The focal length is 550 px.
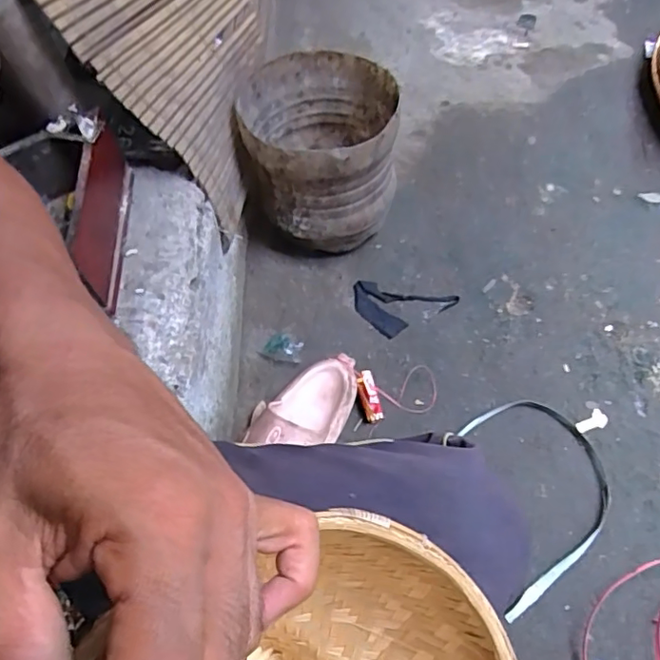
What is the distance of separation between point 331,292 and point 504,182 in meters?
0.42

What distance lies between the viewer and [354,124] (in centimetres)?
101.2

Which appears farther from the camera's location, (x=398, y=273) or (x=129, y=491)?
(x=398, y=273)

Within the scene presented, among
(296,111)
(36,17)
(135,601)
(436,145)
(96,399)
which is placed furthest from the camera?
(436,145)

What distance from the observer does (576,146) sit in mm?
1157

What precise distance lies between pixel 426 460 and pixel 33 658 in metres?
0.27

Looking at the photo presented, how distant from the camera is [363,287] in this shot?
98.8 centimetres

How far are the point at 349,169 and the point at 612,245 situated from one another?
1.809 feet

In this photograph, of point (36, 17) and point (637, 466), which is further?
point (637, 466)

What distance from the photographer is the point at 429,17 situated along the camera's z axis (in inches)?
54.89

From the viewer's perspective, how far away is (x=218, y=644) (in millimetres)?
162

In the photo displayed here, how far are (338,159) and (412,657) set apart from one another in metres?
0.65

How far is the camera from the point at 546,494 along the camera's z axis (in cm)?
77.2

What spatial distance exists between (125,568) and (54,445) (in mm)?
43

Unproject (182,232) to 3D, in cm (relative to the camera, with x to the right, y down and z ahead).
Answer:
(-18.1, -11.7, 72.3)

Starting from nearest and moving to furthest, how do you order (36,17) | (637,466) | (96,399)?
1. (96,399)
2. (36,17)
3. (637,466)

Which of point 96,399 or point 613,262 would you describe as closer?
point 96,399

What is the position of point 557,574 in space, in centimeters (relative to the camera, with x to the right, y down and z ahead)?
(31.3, 33.6, 70.5)

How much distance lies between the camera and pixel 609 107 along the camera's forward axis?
1202mm

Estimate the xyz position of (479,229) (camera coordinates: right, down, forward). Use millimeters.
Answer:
(284, -183, 1049)

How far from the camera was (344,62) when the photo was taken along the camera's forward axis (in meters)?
0.94

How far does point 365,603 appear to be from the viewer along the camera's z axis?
0.34 m

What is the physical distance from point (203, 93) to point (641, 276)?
80.0cm
